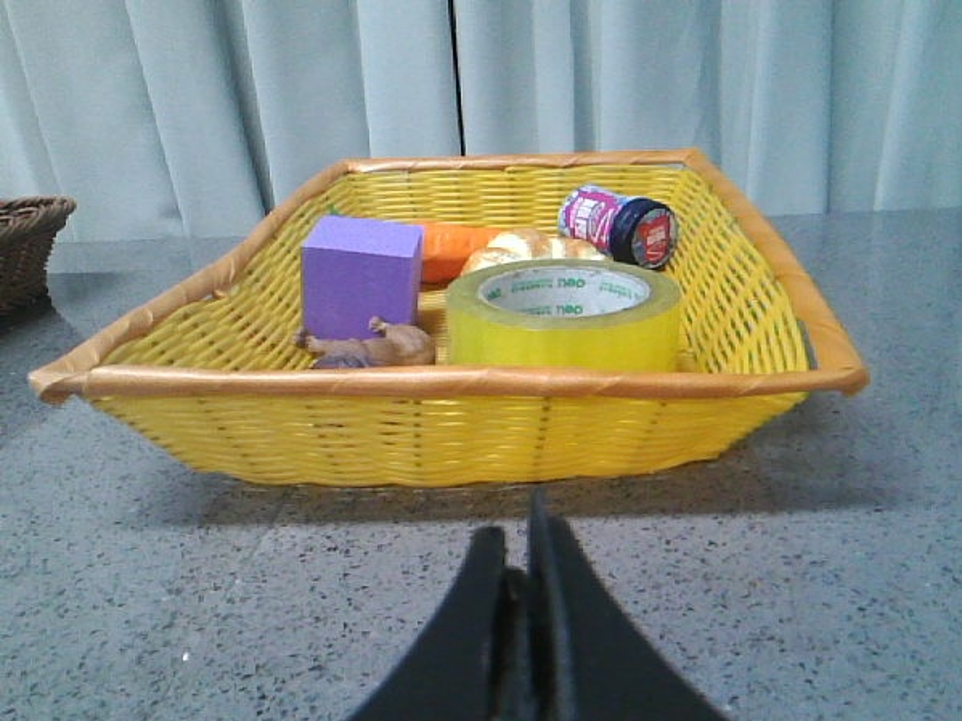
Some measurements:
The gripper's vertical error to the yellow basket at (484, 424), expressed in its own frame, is 51 millimeters down.
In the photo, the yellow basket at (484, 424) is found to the left of the gripper.
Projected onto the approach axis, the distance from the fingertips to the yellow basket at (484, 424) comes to 167 millimeters.
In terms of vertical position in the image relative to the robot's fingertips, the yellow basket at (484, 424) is further up.
